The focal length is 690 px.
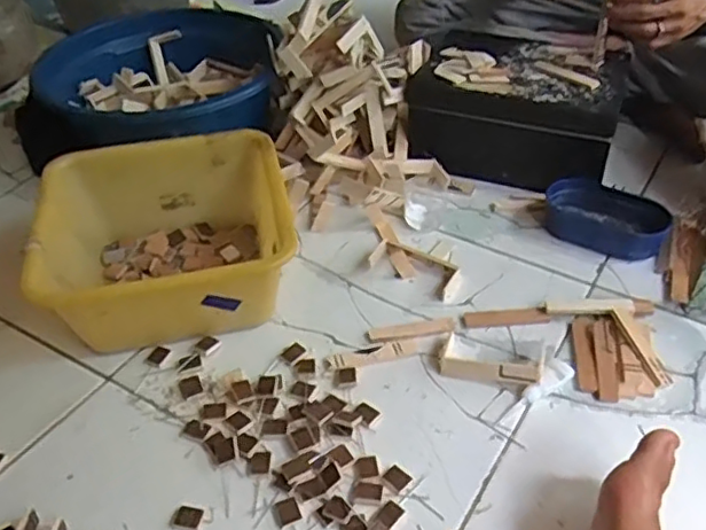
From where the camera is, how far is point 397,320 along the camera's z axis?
2.576 ft

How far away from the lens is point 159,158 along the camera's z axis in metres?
0.875

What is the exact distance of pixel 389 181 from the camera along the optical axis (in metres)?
0.937

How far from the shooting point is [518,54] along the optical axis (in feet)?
3.238

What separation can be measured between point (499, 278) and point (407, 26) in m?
0.544

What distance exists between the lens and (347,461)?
651mm

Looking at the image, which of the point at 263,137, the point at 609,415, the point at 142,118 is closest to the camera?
the point at 609,415

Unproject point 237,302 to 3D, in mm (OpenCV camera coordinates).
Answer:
(-121, 39, 741)

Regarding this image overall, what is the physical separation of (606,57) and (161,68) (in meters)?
0.692

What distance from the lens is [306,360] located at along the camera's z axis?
74.5 cm

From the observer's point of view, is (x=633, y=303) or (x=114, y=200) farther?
(x=114, y=200)

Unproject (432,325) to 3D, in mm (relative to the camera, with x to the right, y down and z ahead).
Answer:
(90, 68, 774)

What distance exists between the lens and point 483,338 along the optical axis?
76.5 centimetres

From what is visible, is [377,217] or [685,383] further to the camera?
[377,217]

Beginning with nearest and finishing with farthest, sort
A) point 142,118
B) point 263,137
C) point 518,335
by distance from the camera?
point 518,335, point 263,137, point 142,118

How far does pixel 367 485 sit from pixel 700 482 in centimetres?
30.3

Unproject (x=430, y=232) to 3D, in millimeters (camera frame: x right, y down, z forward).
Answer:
(101, -43, 900)

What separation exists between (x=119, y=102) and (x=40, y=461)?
568 mm

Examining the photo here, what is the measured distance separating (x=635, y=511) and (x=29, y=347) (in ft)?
2.064

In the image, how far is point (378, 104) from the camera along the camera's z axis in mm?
955

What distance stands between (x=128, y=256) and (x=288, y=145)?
0.272 m

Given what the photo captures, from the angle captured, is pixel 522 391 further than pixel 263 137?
No

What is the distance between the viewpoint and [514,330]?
0.769m
